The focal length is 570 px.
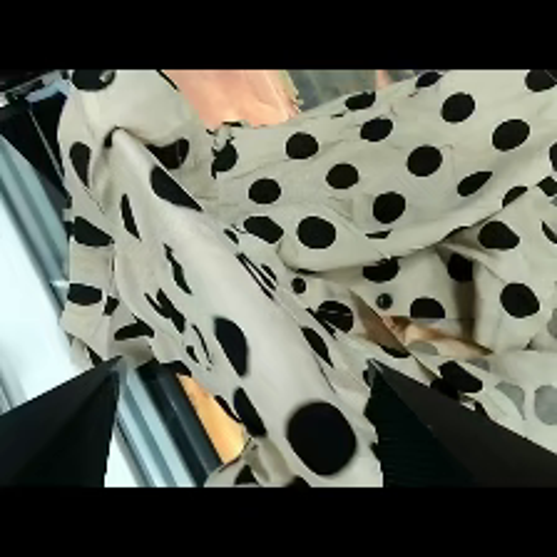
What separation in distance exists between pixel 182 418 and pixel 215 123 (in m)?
0.29

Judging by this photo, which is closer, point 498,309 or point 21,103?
point 498,309

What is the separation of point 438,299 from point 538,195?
0.12 m

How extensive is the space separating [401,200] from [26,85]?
42.1 cm

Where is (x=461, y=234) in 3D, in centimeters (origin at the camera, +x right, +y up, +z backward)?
(18.4, 6.2, -47.9)

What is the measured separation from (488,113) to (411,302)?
18.7cm

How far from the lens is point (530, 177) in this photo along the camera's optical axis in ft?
1.56

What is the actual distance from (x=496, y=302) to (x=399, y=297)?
0.252ft

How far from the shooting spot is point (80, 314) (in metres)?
0.45

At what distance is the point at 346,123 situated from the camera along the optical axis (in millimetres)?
542

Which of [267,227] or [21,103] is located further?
[21,103]

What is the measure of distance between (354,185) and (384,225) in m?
0.05

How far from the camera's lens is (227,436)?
0.50 metres

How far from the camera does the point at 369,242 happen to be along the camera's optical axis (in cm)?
46.1

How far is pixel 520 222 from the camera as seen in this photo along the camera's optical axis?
18.32 inches

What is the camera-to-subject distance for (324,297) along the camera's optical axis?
47.4cm

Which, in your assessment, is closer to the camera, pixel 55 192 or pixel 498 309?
pixel 498 309

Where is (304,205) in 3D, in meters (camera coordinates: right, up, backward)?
(0.051, 0.084, -0.465)

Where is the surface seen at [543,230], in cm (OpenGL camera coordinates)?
(24.8, 6.4, -47.0)

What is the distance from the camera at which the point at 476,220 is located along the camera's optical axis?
47.0 cm

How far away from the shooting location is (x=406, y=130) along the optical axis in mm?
537
